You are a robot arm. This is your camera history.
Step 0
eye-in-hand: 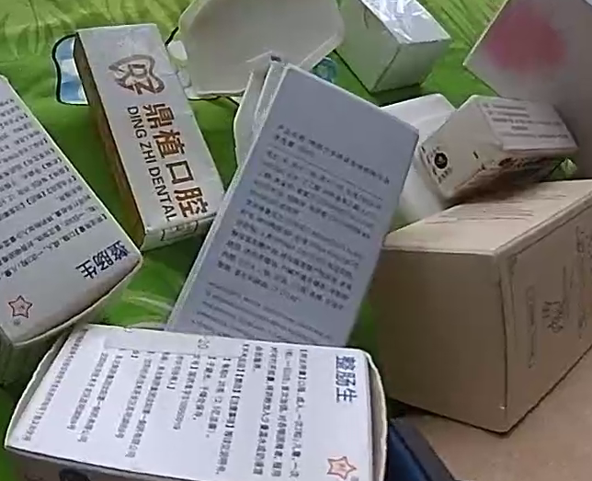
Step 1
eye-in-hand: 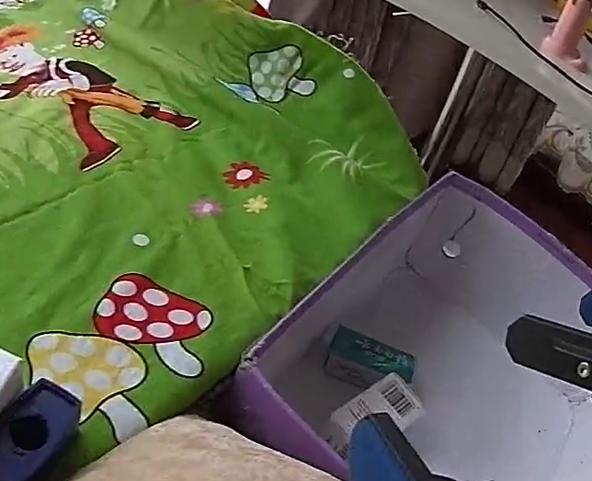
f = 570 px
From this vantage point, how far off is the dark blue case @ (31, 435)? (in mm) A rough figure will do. 210
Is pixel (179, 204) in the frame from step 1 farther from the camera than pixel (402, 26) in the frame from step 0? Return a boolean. True
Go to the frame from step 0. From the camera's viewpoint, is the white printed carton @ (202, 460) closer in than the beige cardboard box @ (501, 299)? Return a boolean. True
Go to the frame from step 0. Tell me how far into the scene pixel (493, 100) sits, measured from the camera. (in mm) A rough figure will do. 197
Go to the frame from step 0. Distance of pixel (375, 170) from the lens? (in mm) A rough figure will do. 148
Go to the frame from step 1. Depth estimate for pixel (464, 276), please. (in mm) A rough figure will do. 534
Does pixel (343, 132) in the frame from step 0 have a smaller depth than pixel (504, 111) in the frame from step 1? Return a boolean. True
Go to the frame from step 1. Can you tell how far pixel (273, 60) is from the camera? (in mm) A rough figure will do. 502
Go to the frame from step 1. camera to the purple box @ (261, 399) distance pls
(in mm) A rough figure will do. 281
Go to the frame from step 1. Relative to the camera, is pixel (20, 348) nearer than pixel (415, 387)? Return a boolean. True
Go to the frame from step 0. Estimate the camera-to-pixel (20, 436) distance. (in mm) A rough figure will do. 89
